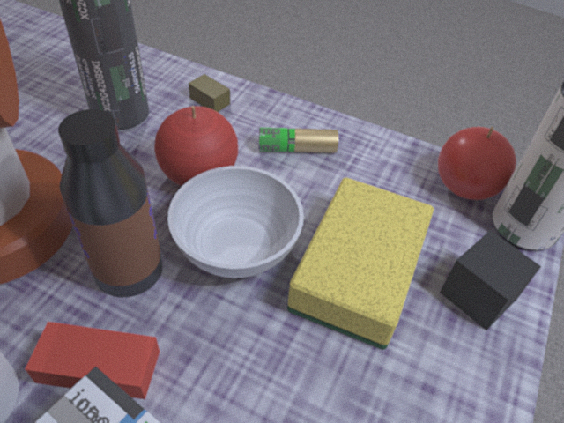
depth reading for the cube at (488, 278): 34.6cm
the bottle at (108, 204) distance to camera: 29.9cm
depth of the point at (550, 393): 121.1cm
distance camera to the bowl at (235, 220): 41.5cm
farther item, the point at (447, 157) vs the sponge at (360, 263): the point at (447, 157)
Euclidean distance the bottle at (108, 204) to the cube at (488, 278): 24.4cm
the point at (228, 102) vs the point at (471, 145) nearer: the point at (471, 145)
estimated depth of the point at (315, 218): 42.7cm
